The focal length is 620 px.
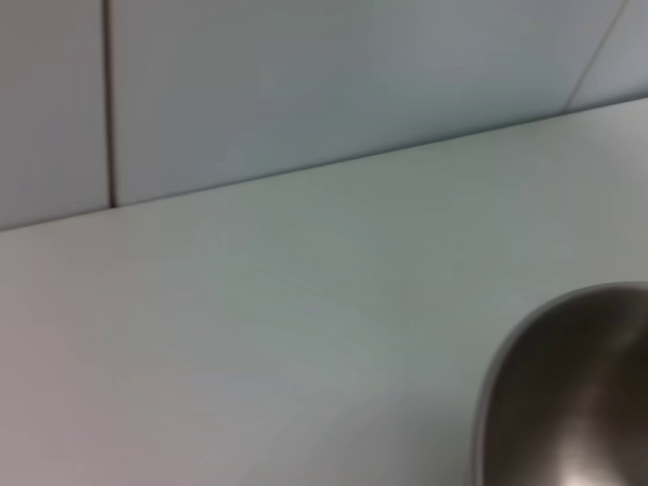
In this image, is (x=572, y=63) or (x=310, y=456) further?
(x=572, y=63)

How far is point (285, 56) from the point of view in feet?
1.122

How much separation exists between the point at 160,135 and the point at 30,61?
0.078 m

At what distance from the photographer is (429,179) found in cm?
43.4

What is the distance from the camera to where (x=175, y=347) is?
0.299 m

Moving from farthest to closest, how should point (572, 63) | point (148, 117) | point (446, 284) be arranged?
point (572, 63) > point (446, 284) > point (148, 117)

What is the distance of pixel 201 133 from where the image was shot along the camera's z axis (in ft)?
1.149

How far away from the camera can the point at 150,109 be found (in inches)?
12.68

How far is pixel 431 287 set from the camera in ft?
1.181

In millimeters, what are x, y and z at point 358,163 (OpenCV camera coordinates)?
(29, -58, 431)

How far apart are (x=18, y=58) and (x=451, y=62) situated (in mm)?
267

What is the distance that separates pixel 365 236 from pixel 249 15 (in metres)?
0.144

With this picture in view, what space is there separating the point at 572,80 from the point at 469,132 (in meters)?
0.106

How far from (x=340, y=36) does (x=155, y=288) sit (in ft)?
0.571

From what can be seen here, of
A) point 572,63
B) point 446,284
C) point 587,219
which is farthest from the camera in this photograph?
point 572,63

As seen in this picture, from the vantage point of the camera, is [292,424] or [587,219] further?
[587,219]

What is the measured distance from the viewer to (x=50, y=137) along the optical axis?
305mm

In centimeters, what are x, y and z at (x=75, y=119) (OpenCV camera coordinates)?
(-11.9, -6.2, 30.5)

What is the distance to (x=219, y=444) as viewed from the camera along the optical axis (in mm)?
268

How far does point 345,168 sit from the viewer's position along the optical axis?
42.5 centimetres

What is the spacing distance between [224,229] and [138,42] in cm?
11.4

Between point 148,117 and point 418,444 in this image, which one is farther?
point 148,117

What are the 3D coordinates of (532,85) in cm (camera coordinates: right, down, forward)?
(16.9, -12.6, 48.9)
